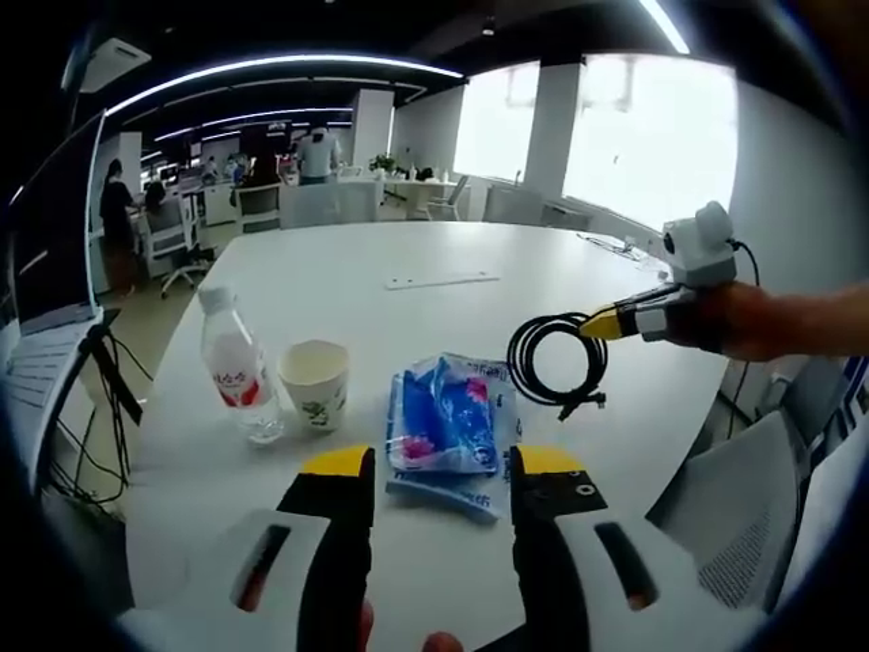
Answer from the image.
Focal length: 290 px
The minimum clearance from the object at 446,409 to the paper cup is 2.0 inches.
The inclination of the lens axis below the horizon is 32°.
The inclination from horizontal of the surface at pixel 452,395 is 23°.
